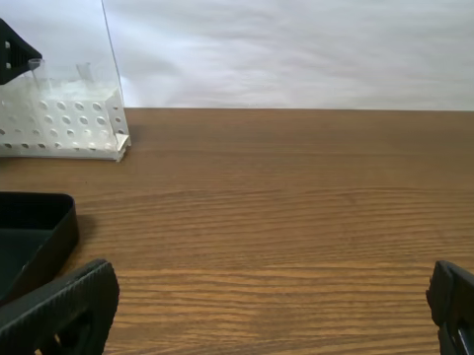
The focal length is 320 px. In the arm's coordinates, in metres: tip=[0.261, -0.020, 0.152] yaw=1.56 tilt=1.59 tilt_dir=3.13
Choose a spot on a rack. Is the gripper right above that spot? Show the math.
Rack: at (51, 124)
Going straight down, the gripper lands: below the picture
Gap right in the picture ≈ -0.303 m
Gap up in the picture ≈ 0.303 m
Picture right, in the arm's axes = (cos(yaw), sin(yaw)) = (cos(1.56), sin(1.56)) = (0.011, 1.000)
Picture up, in the arm's axes = (-sin(yaw), cos(yaw)) = (-1.000, 0.011)
Move = gap right * picture right + gap up * picture up = -0.303 * (0.011, 1.000) + 0.303 * (-1.000, 0.011) = (-0.306, -0.300) m
Goal = tip + move = (0.261, -0.020) + (-0.306, -0.300) = (-0.045, -0.320) m
Distance to move = sqrt((-0.306)^2 + (-0.300)^2) = 0.429 m
Lined up (within 0.02 m)? 0.429 >= 0.02, so no
